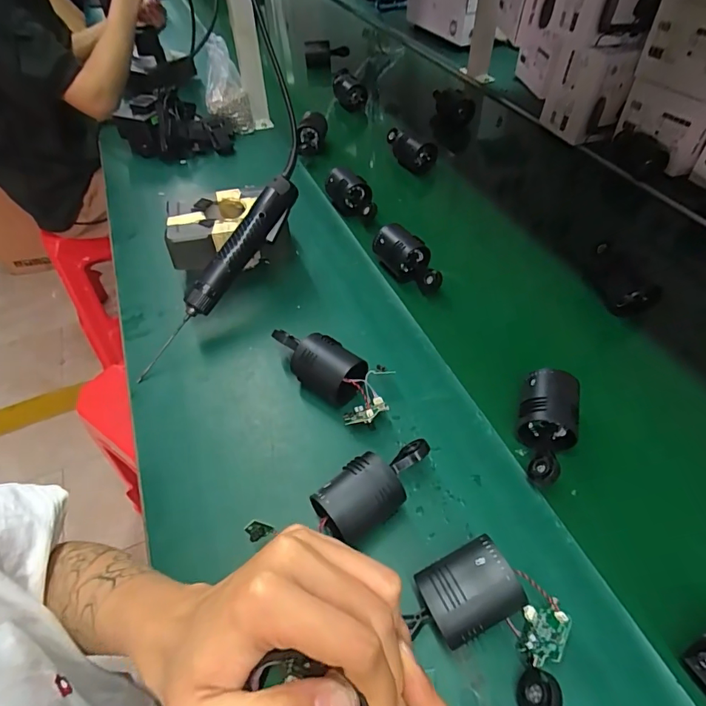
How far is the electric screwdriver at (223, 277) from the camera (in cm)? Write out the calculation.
Edge pixels: (289, 180), (141, 382)
Real size across the line of sight ≈ 29.7 cm
Apparent size = √((289 − 141)² + (382 − 180)²) = 250 px
Focal length ≈ 450 px
Distance = focal length × real size ÷ apparent size = 450 × 29.7 ÷ 250 = 53.5 cm
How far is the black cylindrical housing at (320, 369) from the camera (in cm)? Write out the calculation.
Edge pixels: (272, 332), (357, 389)
Real size across the line of sight ≈ 11.1 cm
Apparent size = √((357 − 272)² + (389 − 332)²) = 102 px
Distance = focal length × real size ÷ apparent size = 450 × 11.1 ÷ 102 = 49.0 cm
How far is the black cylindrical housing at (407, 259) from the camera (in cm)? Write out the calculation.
Edge pixels: (378, 230), (438, 290)
Real size across the line of sight ≈ 11.6 cm
Apparent size = √((438 − 378)² + (290 − 230)²) = 85 px
Distance = focal length × real size ÷ apparent size = 450 × 11.6 ÷ 85 = 61.4 cm
